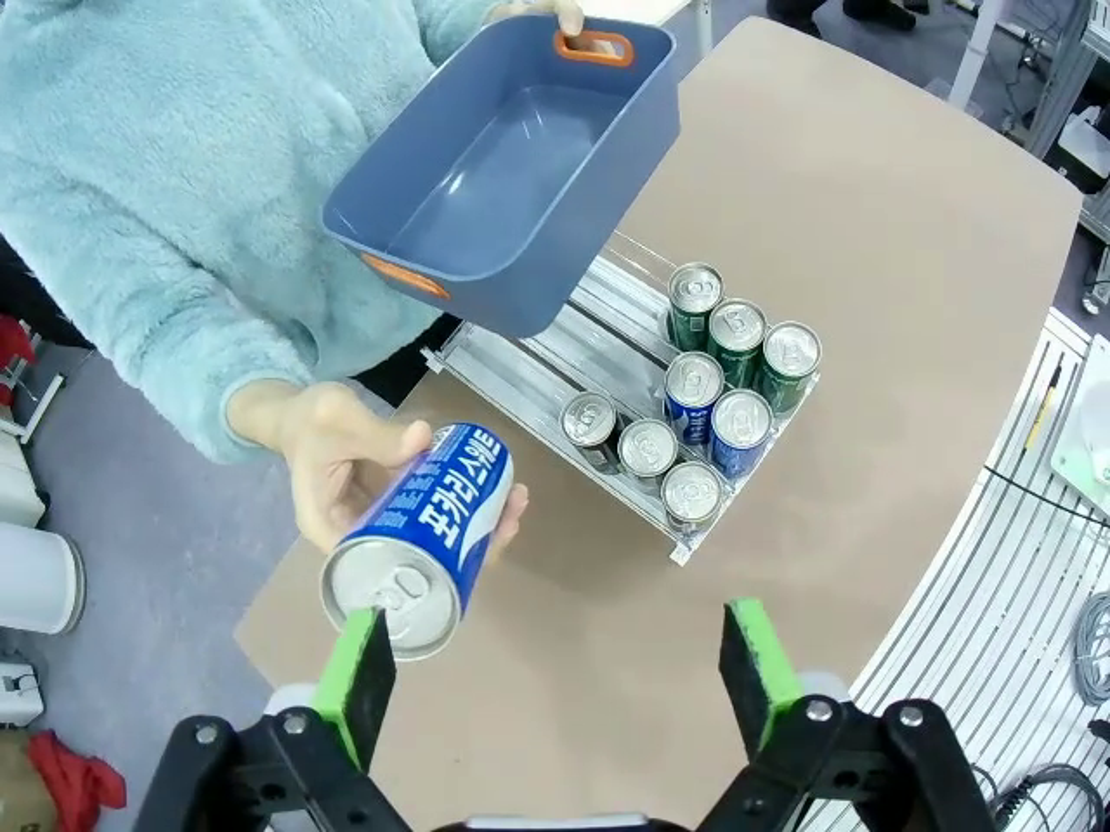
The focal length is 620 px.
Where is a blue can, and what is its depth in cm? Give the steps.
Location: (696, 380)
Edge pixels: (666, 398), (717, 398)
Size in pixels = 717 - 666 = 51 px
Physical size ≈ 4.3 cm
Distance = focal length · physical size / size in pixels = 620 · 4.3 / 51 = 52.3 cm
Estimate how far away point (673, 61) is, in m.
0.428
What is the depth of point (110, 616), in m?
1.735
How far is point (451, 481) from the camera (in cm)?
26.8
